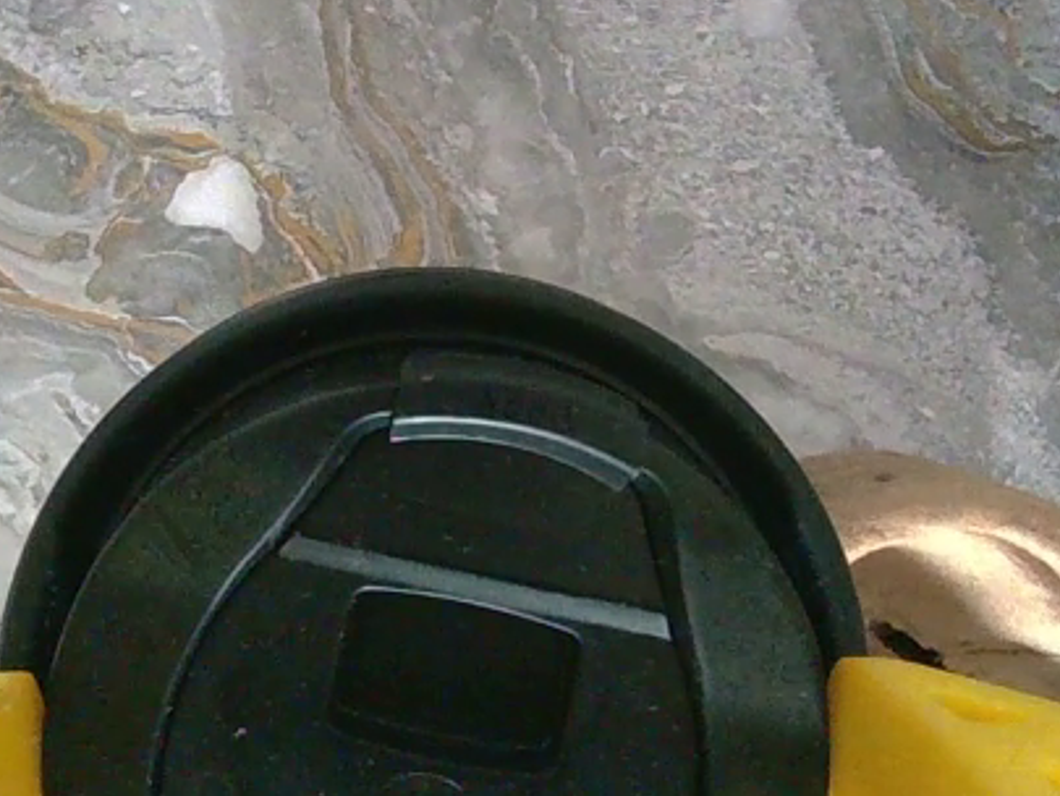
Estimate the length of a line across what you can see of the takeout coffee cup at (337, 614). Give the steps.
Physical size ~ 8.0 cm
Edge pixels: (6, 614), (859, 614)
Apparent size = 859 - 6 = 853 px
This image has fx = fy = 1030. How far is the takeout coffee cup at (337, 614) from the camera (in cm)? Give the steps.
Distance = focal length * physical size / apparent size = 1030 * 8.0 / 853 = 9.7 cm
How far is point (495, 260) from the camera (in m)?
0.22
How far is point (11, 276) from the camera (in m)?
0.22
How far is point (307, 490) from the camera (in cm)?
8.8
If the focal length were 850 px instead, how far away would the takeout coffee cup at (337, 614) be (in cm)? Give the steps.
Distance = focal length * physical size / apparent size = 850 * 8.0 / 853 = 8.0 cm
